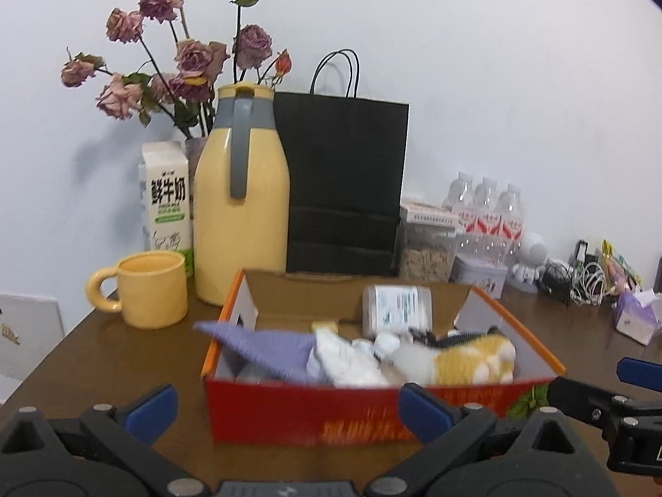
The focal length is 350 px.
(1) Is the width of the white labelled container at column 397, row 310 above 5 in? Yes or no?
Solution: No
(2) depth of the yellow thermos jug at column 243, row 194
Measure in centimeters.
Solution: The depth is 41.5 cm.
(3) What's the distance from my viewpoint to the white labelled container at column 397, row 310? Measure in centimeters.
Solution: Its depth is about 41.1 cm.
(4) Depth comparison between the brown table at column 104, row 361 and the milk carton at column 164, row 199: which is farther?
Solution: The milk carton is farther.
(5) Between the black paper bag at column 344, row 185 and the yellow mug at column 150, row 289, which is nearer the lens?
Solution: The yellow mug is the nearer one.
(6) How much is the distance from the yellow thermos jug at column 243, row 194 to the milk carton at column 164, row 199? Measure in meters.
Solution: They're about 0.182 m apart.
